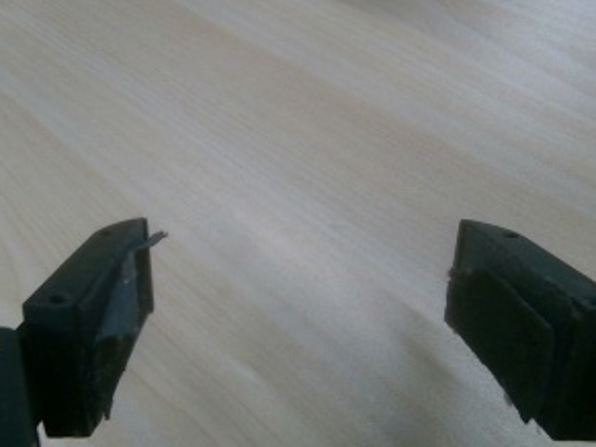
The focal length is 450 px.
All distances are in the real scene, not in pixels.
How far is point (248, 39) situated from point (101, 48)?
0.07m

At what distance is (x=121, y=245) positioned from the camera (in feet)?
0.26

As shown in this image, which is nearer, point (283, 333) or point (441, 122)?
point (283, 333)

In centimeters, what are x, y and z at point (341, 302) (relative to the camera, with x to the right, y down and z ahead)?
(1.2, 2.3, 13.2)

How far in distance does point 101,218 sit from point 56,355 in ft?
0.31

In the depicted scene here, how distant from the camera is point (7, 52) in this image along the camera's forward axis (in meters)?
0.19

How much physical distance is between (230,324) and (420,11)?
0.14 meters

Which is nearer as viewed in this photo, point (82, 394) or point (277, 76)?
point (82, 394)

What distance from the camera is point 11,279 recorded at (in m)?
0.14

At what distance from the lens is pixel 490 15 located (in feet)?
0.59

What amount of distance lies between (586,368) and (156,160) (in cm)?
13.6

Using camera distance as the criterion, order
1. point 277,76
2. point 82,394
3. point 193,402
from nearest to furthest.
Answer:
1. point 82,394
2. point 193,402
3. point 277,76

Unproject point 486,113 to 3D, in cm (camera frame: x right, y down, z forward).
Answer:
(6.5, -3.8, 15.9)

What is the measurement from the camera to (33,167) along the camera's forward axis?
159 millimetres

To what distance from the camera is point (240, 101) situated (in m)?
0.17

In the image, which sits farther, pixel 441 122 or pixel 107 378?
pixel 441 122

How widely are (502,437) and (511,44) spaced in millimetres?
136

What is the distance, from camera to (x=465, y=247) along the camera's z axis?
9.1 centimetres

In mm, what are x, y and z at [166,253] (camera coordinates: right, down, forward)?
(-43, 10, 142)

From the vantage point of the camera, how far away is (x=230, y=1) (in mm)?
192

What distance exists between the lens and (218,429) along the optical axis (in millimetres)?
118

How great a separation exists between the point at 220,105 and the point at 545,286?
0.13 m

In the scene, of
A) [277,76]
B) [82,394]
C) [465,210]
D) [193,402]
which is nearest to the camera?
[82,394]
